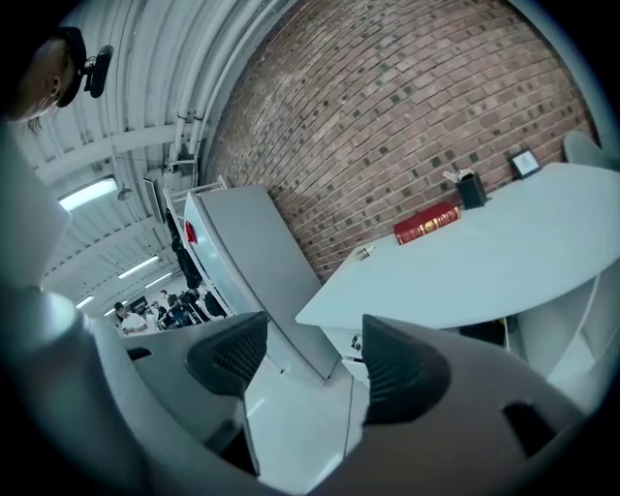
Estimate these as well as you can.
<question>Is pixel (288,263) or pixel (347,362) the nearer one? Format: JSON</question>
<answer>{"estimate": "pixel (347,362)"}</answer>
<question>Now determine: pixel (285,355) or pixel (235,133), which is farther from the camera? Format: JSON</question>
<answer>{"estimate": "pixel (235,133)"}</answer>
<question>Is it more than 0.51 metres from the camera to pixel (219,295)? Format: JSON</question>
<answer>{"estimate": true}</answer>
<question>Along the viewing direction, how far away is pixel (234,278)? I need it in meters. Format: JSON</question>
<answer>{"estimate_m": 0.695}</answer>
